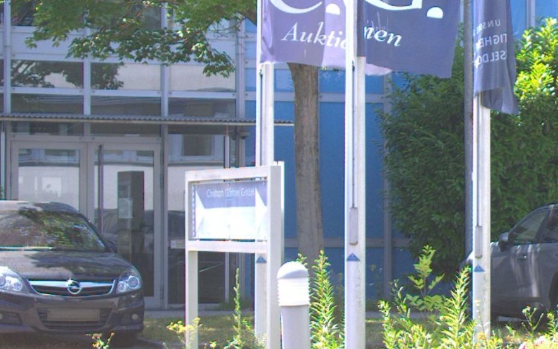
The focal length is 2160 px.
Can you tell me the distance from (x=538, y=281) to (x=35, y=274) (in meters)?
6.89

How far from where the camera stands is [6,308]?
2135cm

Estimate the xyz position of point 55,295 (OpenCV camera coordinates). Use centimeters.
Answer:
(-218, 117, 2124)

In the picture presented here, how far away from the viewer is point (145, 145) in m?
32.6

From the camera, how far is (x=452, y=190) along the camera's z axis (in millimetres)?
30360

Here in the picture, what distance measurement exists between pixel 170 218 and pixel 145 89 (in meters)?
5.24

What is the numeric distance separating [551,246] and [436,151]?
577 centimetres

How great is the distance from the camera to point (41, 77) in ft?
111

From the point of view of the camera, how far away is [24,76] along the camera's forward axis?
3192 cm

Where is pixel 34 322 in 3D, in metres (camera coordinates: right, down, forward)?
(-2.39, 1.44, 21.27)

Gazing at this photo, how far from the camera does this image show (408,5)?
450 inches

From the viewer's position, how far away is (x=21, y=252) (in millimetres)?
21671

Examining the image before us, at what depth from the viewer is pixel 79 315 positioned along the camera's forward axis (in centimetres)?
2125

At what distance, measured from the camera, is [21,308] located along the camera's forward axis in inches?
838

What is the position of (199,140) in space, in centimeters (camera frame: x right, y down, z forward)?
(-131, -56, 3612)

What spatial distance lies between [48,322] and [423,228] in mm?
10683
